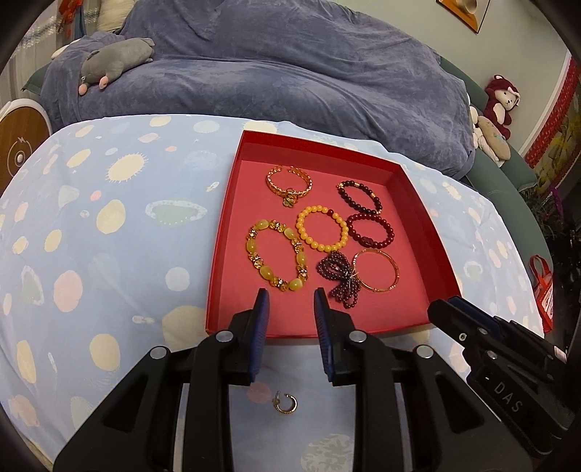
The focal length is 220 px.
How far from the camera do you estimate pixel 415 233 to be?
10.44 inches

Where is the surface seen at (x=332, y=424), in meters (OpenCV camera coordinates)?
(0.034, 0.156, 0.134)

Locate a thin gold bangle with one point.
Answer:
(377, 271)

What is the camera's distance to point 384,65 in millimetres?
887

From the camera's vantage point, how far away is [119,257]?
0.17 meters

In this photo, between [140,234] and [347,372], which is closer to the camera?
[347,372]

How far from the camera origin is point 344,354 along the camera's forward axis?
0.237 feet

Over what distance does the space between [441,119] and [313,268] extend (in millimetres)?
1260

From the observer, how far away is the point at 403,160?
0.42 m

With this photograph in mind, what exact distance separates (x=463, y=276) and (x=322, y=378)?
27.1 cm

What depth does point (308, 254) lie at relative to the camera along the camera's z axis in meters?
0.23

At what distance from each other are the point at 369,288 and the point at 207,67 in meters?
1.01

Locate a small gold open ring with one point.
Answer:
[285,402]

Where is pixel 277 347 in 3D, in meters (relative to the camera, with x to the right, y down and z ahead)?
(-0.011, 0.091, 0.167)

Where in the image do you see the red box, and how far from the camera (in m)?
(410, 191), 0.281 m

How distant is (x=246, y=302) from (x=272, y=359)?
0.175ft

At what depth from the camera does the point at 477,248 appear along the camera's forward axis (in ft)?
1.05

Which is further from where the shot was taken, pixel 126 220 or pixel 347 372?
pixel 126 220

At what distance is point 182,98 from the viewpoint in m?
0.62

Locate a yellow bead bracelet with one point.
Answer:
[321,228]

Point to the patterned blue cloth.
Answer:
(90,217)
